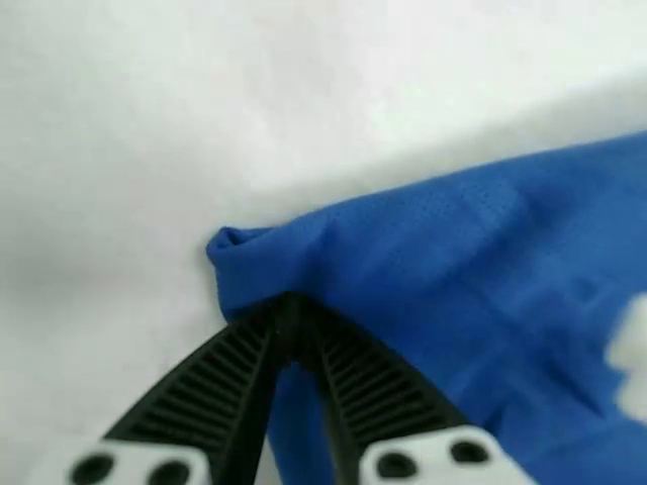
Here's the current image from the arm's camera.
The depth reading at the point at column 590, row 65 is eleven centimetres.
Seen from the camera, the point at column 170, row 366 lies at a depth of fourteen centimetres.
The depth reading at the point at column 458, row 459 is eight centimetres.
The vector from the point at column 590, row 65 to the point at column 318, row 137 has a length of seven centimetres.
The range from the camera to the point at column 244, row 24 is eleven centimetres.
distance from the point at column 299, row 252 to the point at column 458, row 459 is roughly six centimetres
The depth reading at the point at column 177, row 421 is eight centimetres.
